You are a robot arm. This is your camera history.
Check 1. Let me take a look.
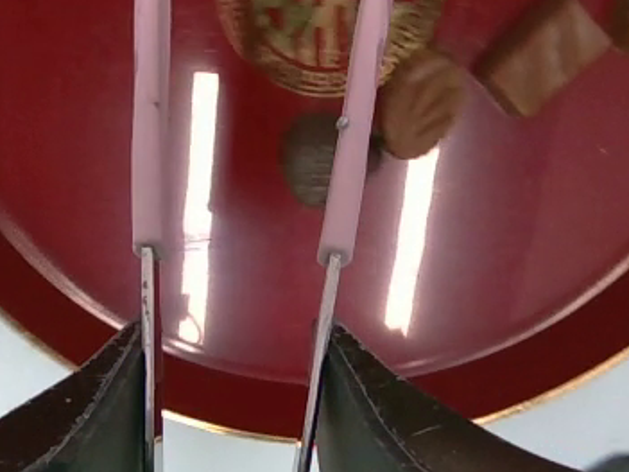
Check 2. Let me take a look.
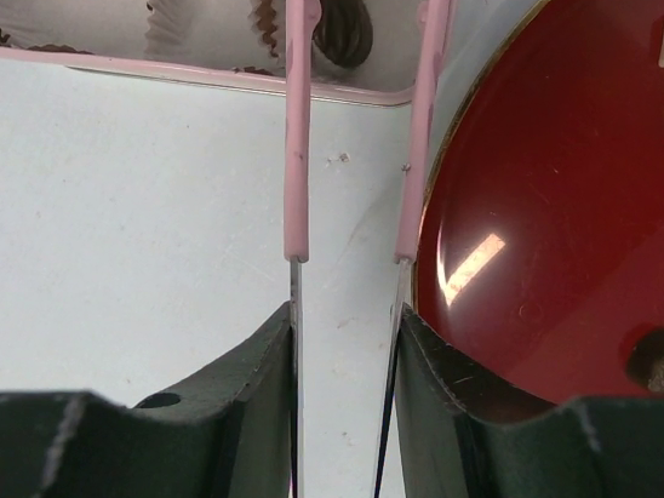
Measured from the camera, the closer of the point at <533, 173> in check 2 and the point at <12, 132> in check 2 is the point at <533, 173> in check 2.
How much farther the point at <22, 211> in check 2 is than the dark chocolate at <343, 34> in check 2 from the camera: 2.4 inches.
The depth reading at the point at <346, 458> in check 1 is 3.9 inches.
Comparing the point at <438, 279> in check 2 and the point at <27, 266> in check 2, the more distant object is the point at <27, 266> in check 2.
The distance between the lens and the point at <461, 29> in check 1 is 8.9 inches.
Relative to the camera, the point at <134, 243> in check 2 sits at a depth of 9.5 inches.
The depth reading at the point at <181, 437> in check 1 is 10.6 inches.
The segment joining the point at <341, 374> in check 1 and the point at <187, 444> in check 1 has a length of 7.1 inches.
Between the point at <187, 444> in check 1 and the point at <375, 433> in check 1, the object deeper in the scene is the point at <187, 444> in check 1.
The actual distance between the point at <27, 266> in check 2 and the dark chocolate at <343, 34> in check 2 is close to 7.9 inches.
